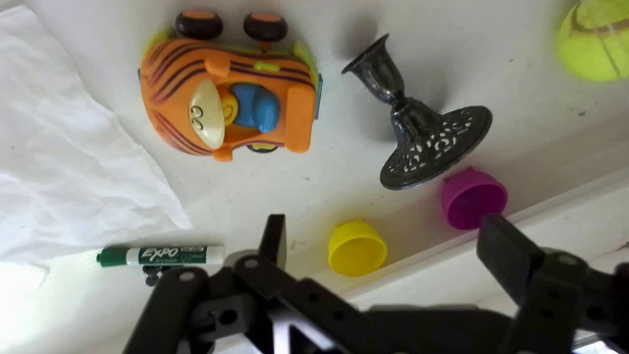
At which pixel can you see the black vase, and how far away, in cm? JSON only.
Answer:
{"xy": [417, 126], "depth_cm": 25.7}

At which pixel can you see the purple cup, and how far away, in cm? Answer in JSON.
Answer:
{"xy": [473, 198], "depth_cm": 35.9}

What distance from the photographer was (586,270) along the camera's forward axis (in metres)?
0.11

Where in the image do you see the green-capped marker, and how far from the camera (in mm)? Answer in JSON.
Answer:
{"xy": [172, 254], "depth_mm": 364}

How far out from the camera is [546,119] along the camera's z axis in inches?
13.02

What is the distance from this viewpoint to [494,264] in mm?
147

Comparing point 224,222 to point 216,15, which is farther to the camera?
point 224,222

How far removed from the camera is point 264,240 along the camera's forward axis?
132 mm

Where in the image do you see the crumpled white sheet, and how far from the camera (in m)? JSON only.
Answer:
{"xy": [73, 147], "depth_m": 0.291}

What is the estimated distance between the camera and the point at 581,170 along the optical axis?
35.7 centimetres

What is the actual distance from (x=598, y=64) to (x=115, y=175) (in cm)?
38.4

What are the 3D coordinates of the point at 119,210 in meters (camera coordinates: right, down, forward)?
(-0.183, 0.029, 0.335)

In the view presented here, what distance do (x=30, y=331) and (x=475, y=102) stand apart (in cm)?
55.5

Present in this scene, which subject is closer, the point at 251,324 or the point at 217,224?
the point at 251,324

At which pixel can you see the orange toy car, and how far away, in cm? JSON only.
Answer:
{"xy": [236, 99], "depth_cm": 23.9}

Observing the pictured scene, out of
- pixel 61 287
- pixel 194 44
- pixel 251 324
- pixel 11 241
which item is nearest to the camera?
pixel 251 324

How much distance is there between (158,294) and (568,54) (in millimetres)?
307

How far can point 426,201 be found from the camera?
0.37 metres

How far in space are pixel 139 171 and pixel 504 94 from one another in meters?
0.32

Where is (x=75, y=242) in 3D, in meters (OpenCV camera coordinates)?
(-0.235, 0.062, 0.352)

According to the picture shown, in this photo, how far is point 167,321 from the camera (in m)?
0.09

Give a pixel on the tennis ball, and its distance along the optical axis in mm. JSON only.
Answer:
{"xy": [594, 44], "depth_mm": 247}

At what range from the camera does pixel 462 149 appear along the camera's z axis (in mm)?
239
